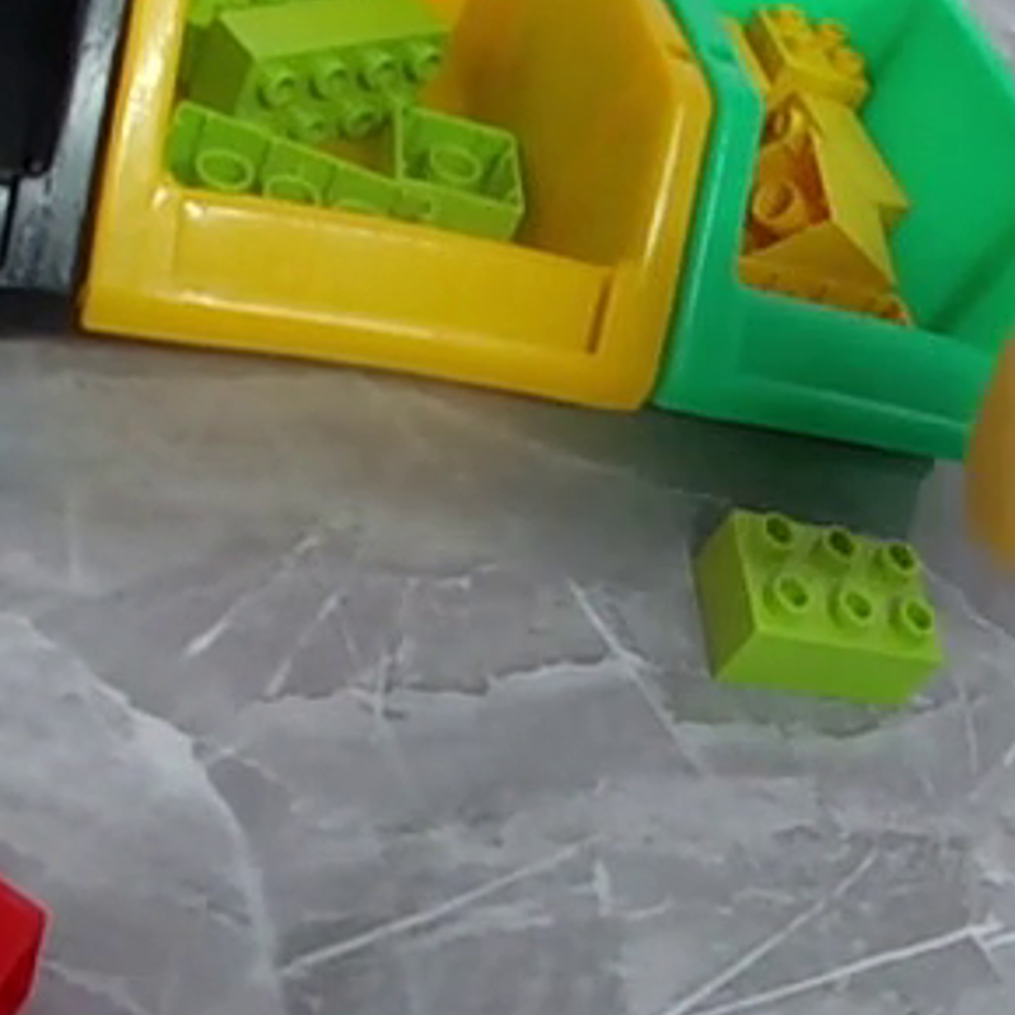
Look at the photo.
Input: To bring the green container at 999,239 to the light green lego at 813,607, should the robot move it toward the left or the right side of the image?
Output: left
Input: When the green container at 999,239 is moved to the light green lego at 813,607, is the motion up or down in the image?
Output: down
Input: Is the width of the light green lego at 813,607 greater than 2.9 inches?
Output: no
